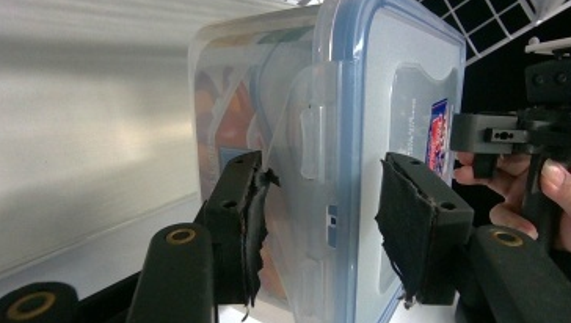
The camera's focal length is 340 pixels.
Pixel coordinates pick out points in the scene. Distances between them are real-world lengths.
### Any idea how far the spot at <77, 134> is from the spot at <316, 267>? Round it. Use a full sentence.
As the crow flies, the spot at <77, 134> to the spot at <316, 267> is 12 centimetres.

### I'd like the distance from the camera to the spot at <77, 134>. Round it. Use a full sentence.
Looking through the camera, the spot at <77, 134> is about 15 centimetres away.

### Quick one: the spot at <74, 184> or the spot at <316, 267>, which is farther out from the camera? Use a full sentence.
Of the spot at <316, 267> and the spot at <74, 184>, the more remote from the camera is the spot at <74, 184>.

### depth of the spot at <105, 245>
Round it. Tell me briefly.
The depth at the spot at <105, 245> is 15 centimetres.

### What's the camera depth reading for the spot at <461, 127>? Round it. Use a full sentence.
In camera coordinates, the spot at <461, 127> has a depth of 21 centimetres.

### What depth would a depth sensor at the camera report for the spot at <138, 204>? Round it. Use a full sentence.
Measured from the camera, the spot at <138, 204> is 16 centimetres away.

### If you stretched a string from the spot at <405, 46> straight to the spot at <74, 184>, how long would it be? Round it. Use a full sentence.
The distance from the spot at <405, 46> to the spot at <74, 184> is 15 centimetres.

